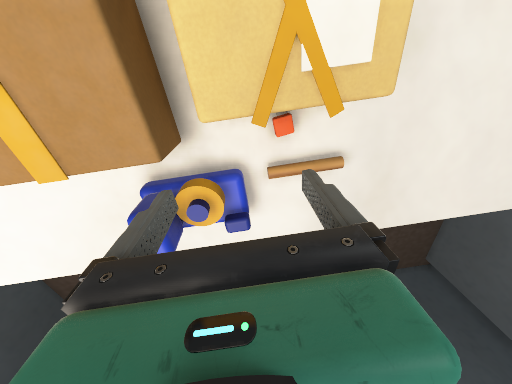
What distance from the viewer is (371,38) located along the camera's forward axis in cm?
22.6

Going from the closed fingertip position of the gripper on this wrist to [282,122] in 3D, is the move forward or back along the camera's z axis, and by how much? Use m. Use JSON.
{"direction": "forward", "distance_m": 0.227}

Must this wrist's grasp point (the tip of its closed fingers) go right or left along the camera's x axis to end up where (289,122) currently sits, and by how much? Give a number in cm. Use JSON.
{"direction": "right", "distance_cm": 8.5}

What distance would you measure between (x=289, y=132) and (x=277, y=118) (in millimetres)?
39

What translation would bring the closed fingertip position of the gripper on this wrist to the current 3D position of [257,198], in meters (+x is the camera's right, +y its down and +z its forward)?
(0.019, 0.020, 0.345)

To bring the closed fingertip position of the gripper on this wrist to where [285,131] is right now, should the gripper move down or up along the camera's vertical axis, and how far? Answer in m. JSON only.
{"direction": "up", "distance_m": 0.127}

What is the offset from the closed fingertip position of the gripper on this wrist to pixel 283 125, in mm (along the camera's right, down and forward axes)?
(73, -138, 231)

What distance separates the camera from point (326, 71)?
0.240 metres

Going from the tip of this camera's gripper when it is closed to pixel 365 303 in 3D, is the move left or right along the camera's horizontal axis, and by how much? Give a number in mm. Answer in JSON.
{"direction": "right", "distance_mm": 45}

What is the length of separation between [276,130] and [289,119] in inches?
1.33

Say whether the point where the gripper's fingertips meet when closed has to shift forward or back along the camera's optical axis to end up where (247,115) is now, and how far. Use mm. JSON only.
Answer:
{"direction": "forward", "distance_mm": 100}

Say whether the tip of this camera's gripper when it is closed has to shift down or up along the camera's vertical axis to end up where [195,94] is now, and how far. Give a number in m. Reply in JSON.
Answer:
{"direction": "up", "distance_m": 0.125}

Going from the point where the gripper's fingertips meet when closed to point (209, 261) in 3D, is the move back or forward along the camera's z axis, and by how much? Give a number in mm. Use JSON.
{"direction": "back", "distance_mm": 93}

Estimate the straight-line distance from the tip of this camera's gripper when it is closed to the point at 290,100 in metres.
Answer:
0.166

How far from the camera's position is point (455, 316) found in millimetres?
1553

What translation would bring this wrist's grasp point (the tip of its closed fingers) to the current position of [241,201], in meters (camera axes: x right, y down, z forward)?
(-0.019, 0.025, 0.282)

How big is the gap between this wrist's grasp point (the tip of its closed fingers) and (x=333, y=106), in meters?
0.196

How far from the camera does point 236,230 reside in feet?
1.452

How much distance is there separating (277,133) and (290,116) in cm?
4.2

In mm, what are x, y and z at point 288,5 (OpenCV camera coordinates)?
(36, -204, 206)
